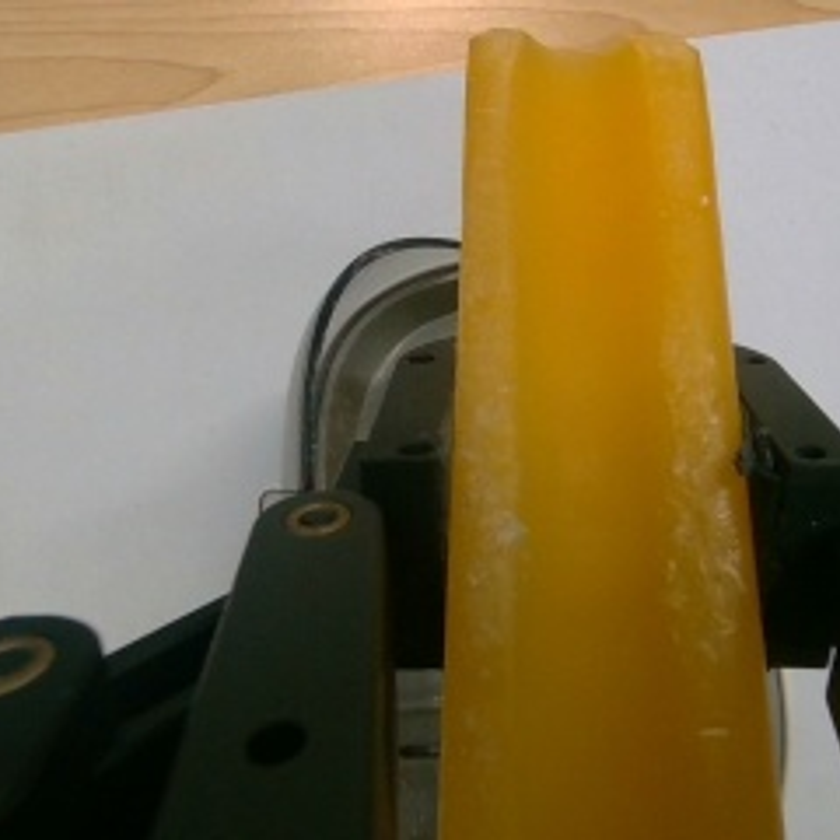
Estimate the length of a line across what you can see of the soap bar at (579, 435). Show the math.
Real size ≈ 3.1 cm
Edges: (453, 435), (740, 435)
Size in the image = 740 − 453 = 287 px
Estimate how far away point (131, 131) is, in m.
0.197
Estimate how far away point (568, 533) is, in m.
0.079
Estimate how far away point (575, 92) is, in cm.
9.9
